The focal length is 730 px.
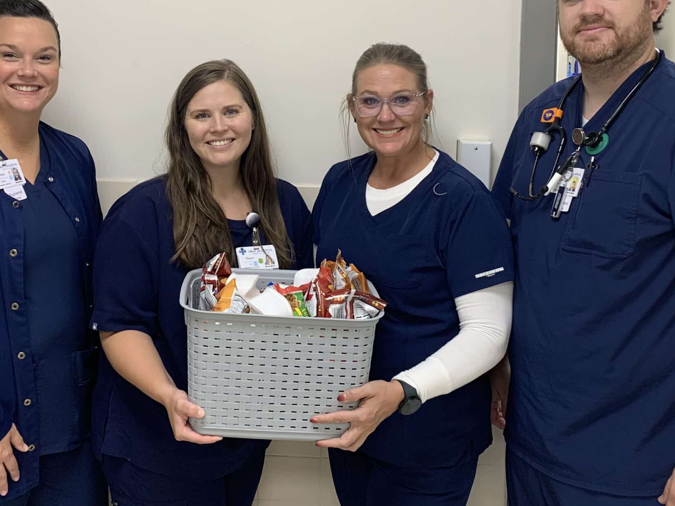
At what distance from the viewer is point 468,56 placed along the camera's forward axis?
1897 mm

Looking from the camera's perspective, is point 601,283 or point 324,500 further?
point 324,500

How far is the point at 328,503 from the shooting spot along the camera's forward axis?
204cm

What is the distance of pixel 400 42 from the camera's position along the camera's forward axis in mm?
1893

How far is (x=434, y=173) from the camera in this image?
160cm

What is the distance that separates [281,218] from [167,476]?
632 millimetres

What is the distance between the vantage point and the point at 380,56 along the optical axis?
1592 millimetres

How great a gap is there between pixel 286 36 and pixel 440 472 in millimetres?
1150

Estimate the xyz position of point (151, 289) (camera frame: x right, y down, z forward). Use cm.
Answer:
(-40, 8, 158)

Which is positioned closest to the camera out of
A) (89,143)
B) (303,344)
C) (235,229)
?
(303,344)

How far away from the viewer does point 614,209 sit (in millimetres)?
1381

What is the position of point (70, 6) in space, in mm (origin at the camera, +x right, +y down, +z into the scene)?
(-710, -656, 1913)

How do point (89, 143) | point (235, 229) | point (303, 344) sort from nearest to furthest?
point (303, 344)
point (235, 229)
point (89, 143)

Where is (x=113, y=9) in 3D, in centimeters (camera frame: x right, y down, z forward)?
(-60, -65, 191)

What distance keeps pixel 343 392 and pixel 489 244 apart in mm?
433

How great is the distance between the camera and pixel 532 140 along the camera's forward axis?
1.54m

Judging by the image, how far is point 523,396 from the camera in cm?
156

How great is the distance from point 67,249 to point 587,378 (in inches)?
45.4

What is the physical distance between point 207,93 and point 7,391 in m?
0.79

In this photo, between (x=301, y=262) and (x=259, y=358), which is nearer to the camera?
(x=259, y=358)

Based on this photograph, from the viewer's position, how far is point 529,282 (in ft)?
4.97

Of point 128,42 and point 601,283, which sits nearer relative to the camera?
point 601,283

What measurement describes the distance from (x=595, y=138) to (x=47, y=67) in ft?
3.89
